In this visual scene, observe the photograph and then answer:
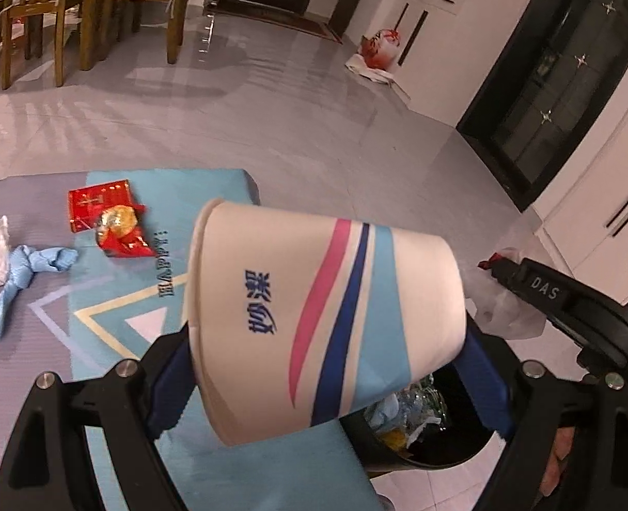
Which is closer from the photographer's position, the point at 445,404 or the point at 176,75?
the point at 445,404

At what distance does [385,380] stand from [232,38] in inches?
99.35

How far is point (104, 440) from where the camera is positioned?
20.0 centimetres

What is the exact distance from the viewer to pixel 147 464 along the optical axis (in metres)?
0.047

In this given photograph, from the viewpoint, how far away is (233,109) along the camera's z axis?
121.6 centimetres

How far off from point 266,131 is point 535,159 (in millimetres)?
1786

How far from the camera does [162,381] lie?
7.5cm

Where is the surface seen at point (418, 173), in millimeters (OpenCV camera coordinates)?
(488, -381, 1400)

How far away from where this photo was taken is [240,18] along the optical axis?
2405 mm

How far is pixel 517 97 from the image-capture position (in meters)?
1.805

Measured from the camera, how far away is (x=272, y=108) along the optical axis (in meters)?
1.329

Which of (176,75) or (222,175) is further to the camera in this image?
(176,75)

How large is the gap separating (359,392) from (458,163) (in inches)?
74.61

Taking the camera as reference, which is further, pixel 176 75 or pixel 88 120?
pixel 176 75

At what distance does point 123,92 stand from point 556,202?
220.6 centimetres

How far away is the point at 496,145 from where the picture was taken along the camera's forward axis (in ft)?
6.698

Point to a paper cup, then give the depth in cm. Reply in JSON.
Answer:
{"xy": [322, 312], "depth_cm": 9.1}

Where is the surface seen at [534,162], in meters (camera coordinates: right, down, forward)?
(1.503, -0.594, 1.714)

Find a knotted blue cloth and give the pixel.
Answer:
(25, 273)
